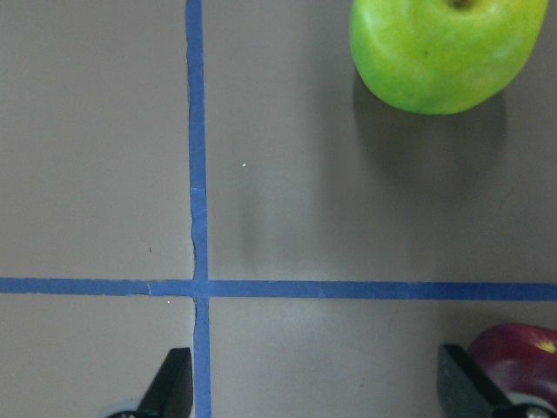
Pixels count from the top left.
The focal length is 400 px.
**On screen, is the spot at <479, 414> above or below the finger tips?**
below

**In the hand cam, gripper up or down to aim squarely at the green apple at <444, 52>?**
up

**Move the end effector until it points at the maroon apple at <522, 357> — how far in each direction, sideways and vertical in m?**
0.093 right, 0.009 down

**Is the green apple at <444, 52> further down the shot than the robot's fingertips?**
no

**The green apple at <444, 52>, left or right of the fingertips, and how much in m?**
0.051 right

